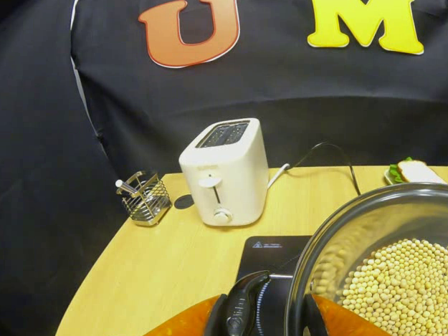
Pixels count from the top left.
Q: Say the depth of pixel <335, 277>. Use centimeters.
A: 14.6
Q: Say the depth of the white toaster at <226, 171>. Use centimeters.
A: 34.2
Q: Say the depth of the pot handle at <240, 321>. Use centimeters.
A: 9.6
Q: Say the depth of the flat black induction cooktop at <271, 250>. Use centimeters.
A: 27.6
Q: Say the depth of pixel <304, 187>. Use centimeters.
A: 45.8
